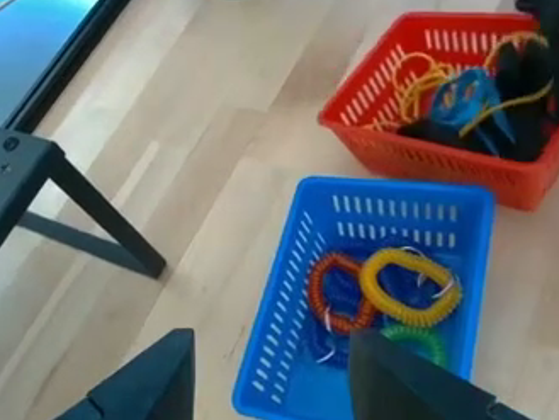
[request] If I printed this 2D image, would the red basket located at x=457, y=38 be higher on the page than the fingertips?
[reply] yes
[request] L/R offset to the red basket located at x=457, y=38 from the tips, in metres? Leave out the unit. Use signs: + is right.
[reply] 0.154
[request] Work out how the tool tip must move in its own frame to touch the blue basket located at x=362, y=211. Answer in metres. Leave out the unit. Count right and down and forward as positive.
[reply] (0.081, 0.036, 0.244)
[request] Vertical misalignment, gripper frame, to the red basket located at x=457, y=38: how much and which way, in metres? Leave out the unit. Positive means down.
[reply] -0.070
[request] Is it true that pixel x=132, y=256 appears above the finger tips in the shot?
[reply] yes
